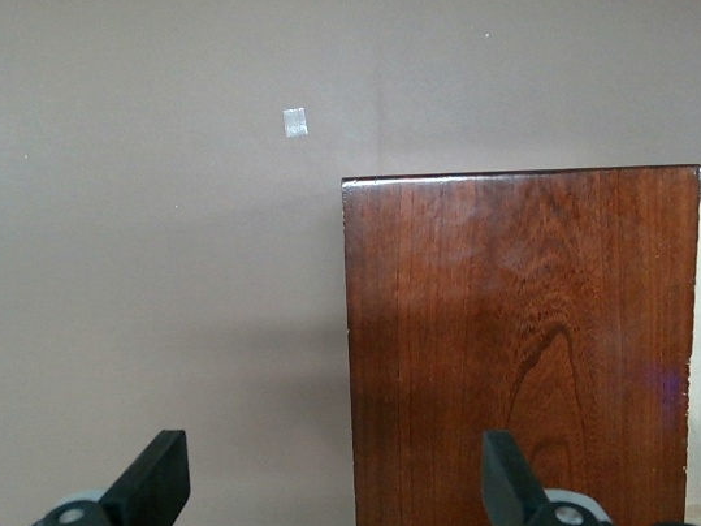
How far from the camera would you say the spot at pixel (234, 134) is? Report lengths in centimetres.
Approx. 57 cm.

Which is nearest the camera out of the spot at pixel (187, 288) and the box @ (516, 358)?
The box @ (516, 358).

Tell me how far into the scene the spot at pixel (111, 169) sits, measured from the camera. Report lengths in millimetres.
Approx. 574 mm.

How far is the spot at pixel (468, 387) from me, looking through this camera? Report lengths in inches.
Approx. 15 in.

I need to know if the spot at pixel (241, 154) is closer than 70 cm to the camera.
Yes.

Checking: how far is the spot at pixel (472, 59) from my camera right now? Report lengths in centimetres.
Approx. 55 cm.

